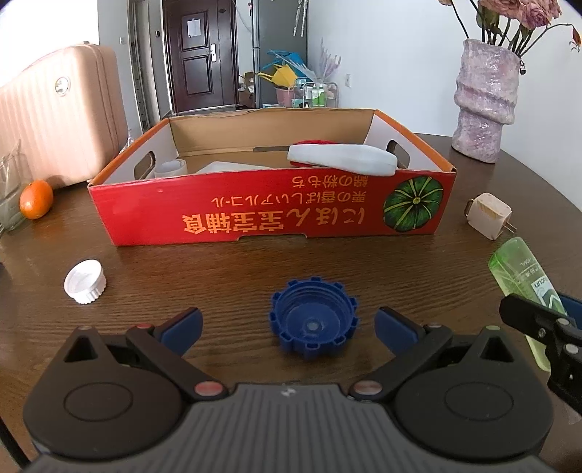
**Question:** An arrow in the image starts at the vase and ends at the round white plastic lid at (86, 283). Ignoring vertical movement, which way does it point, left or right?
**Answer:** Left

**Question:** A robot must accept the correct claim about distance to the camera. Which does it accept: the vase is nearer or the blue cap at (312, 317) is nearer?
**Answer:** The blue cap is nearer

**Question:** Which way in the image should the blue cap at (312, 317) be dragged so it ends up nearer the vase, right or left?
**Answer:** Right

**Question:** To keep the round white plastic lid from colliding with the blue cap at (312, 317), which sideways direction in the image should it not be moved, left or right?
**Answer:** Right

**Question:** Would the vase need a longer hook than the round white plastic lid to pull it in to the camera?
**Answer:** Yes

